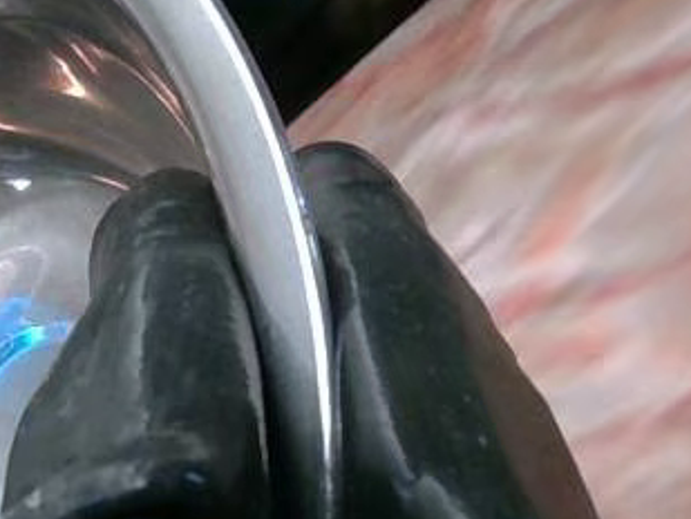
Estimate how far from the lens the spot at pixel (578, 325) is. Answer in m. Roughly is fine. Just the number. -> 0.33
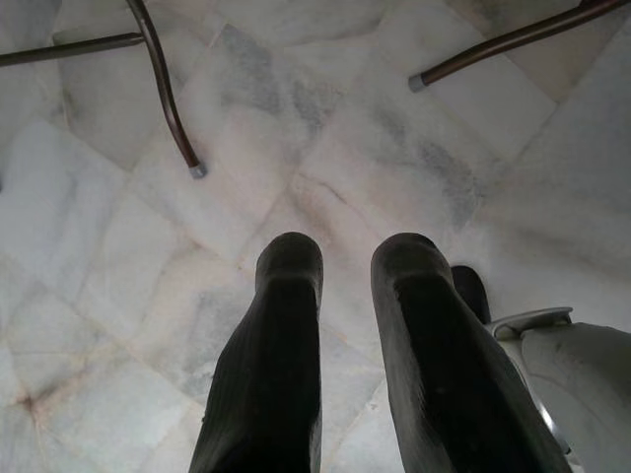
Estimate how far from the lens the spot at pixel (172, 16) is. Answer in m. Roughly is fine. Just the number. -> 0.69
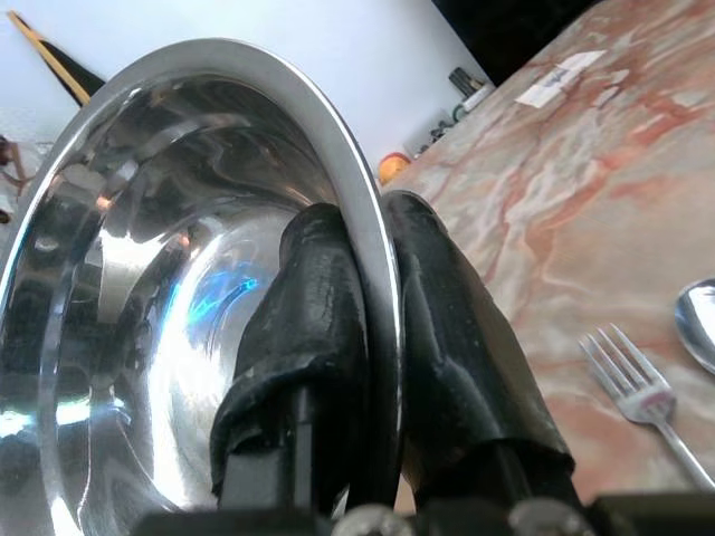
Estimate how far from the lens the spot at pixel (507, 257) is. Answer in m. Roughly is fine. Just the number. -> 0.39
